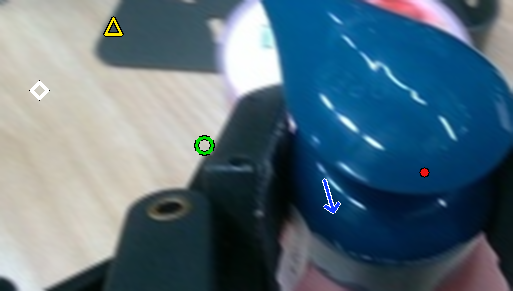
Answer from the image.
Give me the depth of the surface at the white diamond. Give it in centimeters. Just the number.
28.2
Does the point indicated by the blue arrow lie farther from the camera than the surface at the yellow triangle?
no
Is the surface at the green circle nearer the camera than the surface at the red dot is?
no
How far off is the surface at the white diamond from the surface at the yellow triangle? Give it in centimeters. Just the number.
5.7
